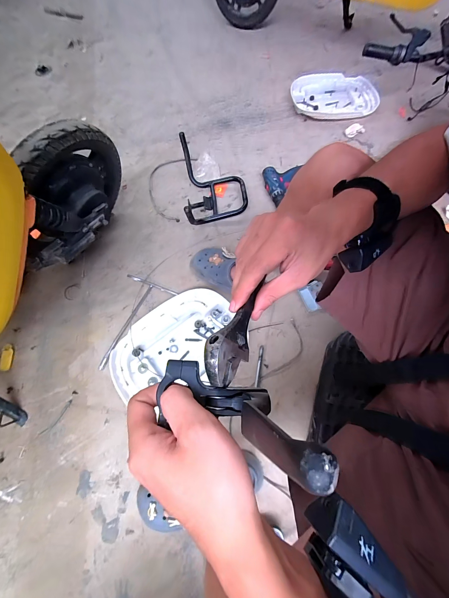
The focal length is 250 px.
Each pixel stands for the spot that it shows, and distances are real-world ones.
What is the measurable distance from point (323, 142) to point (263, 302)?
1.07m

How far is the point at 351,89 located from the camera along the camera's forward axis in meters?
1.12

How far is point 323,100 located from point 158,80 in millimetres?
778

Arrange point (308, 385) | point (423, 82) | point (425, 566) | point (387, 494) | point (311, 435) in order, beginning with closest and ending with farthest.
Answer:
point (425, 566) < point (387, 494) < point (311, 435) < point (308, 385) < point (423, 82)

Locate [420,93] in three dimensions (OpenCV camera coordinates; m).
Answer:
(0.869, -0.913, 1.118)

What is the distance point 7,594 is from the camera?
51.4 cm

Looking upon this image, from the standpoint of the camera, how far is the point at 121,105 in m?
1.12

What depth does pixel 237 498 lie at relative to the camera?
150 mm

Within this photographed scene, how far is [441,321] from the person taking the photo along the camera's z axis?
1.129 ft

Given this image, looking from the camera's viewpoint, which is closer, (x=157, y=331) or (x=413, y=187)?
(x=413, y=187)

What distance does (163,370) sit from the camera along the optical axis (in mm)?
664

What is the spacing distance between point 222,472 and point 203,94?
62.72 inches

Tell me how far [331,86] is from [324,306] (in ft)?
4.04

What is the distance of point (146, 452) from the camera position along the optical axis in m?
0.16

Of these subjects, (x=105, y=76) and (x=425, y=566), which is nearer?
(x=425, y=566)

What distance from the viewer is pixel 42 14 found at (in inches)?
52.68

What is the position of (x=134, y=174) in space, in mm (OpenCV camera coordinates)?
(-344, -474, 960)

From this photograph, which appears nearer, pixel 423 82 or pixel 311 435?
pixel 311 435

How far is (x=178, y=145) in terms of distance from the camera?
1038 mm

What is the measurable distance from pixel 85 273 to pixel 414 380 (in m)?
0.86

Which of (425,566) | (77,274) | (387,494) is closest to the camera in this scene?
(425,566)

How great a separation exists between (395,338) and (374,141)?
103.4 cm

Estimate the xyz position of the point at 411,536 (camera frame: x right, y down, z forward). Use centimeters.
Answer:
(17.8, 22.7, 24.0)
